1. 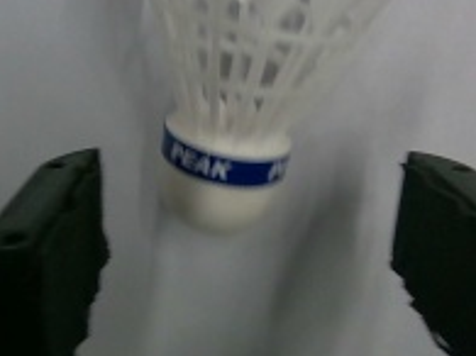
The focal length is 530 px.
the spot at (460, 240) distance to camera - 3.2 inches
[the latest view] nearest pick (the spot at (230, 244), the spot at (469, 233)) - the spot at (469, 233)
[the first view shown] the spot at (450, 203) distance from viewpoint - 3.3 inches
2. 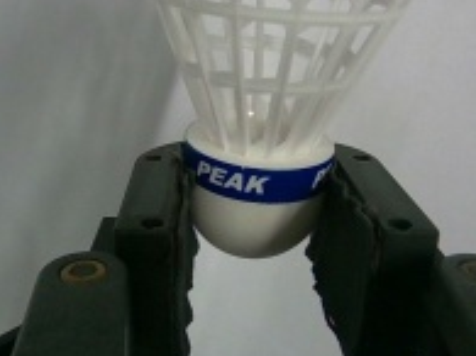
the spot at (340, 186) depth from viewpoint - 3.5 inches
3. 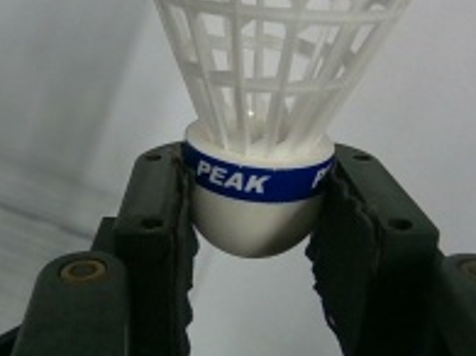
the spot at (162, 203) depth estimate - 3.2 inches
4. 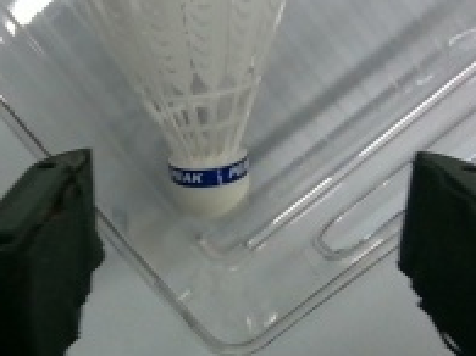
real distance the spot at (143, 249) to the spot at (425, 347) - 4.5 inches
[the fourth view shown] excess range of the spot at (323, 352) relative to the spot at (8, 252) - 5.4 inches
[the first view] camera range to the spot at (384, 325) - 5.2 inches
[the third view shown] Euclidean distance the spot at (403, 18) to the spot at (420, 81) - 1.1 inches
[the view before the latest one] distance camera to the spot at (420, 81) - 9.3 inches
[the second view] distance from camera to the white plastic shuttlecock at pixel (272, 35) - 2.8 inches
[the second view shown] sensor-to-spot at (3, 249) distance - 6.6 inches
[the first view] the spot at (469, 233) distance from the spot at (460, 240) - 0.1 inches
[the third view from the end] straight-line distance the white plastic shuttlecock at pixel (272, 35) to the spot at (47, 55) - 4.3 inches
